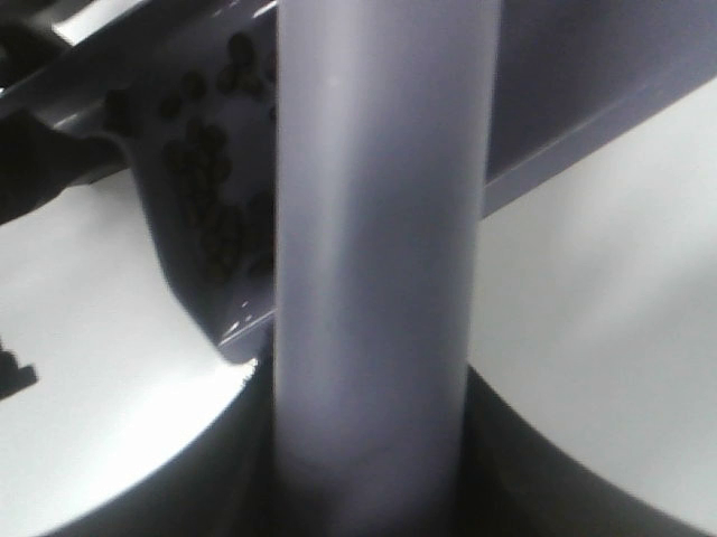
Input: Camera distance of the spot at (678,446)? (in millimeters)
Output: about 155 mm
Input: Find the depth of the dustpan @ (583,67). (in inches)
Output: about 6.5 in
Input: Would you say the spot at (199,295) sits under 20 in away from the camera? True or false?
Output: true
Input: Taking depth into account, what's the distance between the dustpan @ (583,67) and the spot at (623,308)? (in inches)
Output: about 2.8 in
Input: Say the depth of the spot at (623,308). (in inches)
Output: about 6.3 in
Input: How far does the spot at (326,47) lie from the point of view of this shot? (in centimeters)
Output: about 8.1 cm
